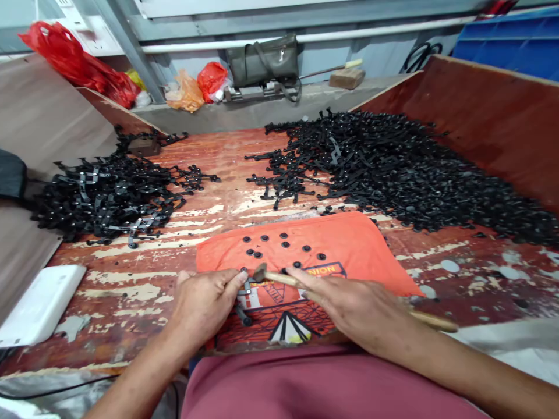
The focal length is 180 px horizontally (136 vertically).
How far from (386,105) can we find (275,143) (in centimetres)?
44.4

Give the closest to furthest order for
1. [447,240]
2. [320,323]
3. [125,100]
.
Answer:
[320,323] < [447,240] < [125,100]

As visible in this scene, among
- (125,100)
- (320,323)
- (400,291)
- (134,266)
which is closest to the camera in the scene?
(320,323)

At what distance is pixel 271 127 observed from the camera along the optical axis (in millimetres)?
648

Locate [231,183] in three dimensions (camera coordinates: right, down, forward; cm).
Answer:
(-13.6, -9.6, 48.9)

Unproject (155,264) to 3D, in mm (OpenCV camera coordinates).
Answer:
(-249, 145, 343)

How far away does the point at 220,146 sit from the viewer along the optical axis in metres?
0.610

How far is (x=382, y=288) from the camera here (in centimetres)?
23.8

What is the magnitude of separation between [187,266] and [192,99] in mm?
648

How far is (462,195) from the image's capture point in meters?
0.428

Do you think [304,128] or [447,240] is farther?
[304,128]

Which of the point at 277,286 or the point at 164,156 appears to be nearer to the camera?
the point at 277,286

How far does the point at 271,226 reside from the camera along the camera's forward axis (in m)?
0.376

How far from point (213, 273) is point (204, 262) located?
0.094 metres

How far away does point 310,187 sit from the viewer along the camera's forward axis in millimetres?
471

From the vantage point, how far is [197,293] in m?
0.223

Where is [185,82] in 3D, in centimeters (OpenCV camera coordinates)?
(-27.7, -49.5, 50.3)

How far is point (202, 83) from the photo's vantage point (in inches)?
20.74

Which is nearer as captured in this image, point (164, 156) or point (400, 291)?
point (400, 291)

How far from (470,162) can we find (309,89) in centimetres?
57.0

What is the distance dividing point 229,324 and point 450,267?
1.307 ft

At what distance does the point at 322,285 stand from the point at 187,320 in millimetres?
169

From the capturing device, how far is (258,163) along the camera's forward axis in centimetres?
53.8
